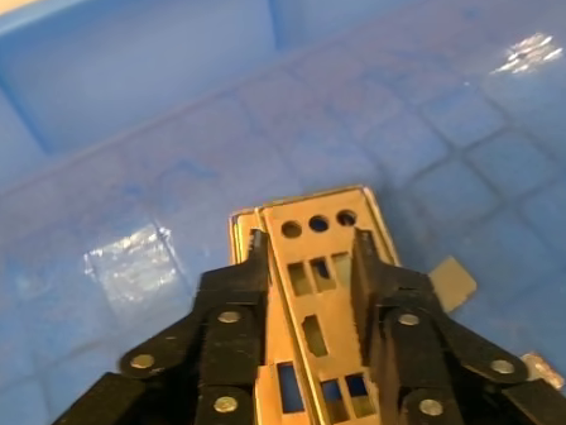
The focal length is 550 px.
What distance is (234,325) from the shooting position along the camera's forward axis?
0.381 feet

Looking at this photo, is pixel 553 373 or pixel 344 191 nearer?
pixel 553 373

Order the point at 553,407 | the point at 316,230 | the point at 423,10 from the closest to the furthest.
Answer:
the point at 553,407, the point at 316,230, the point at 423,10

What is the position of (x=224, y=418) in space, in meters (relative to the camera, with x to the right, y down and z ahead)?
(-0.010, 0.034, 0.089)

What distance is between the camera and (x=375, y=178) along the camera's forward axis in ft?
0.744

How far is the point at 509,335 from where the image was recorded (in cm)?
18.1

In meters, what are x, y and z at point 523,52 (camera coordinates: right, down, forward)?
(0.112, -0.074, 0.259)

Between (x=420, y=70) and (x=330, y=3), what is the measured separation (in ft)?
0.182

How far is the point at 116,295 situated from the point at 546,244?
16.1cm

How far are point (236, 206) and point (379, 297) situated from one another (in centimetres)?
10.7

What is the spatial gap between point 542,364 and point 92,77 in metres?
0.207

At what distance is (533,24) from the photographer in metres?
0.268

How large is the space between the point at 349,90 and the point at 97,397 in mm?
196

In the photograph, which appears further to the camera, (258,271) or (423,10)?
(423,10)

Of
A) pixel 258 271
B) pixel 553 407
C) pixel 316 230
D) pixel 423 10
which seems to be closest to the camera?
pixel 553 407

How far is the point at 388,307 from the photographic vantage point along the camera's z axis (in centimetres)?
12.6

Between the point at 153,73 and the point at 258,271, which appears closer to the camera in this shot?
the point at 258,271

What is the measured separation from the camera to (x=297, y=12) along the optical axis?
26.7 centimetres

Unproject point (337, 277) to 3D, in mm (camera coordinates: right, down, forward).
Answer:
(19, 23, 192)

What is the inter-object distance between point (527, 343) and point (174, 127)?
0.174m

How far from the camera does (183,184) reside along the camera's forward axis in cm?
23.8

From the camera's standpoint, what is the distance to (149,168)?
0.245m

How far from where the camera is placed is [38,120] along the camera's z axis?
0.239 metres
